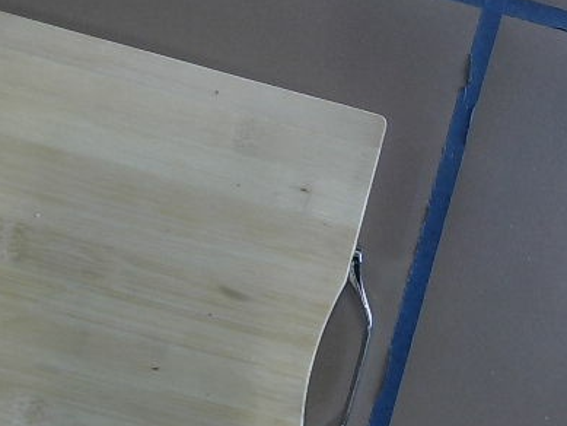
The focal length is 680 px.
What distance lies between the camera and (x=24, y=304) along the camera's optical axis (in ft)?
1.038

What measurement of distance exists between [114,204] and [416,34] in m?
0.165

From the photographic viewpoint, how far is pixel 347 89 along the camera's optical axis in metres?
0.327

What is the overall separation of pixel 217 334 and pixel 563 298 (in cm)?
16.9

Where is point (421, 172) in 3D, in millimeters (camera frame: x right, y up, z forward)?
(68, 20, 326)

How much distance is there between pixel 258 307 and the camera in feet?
1.030

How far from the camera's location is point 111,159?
31.5 centimetres

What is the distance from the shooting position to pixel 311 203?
313 millimetres

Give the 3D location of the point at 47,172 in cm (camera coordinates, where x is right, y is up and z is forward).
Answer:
(-10.6, 1.8, 31.6)

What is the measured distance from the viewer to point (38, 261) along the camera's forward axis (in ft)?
1.036

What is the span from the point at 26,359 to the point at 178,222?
0.092 m

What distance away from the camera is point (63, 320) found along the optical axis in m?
0.316

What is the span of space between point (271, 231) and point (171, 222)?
46 millimetres

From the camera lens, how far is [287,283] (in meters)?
0.314

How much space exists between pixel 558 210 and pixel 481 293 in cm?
5.6

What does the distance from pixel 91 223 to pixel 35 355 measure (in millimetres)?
64

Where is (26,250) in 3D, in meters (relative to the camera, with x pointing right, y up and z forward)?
(-0.115, -0.017, 0.316)

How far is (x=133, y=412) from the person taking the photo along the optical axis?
31.6cm
